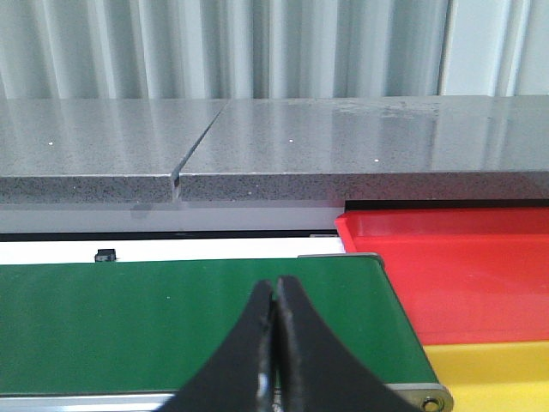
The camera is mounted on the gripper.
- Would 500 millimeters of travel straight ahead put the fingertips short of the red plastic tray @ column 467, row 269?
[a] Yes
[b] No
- b
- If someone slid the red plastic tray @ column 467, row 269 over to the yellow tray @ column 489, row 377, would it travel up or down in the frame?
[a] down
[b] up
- a
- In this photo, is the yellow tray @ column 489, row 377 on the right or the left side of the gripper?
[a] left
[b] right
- b
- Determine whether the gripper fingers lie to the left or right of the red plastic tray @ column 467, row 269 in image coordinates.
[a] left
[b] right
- a
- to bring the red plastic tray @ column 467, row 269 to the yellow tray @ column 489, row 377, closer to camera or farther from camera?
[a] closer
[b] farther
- a
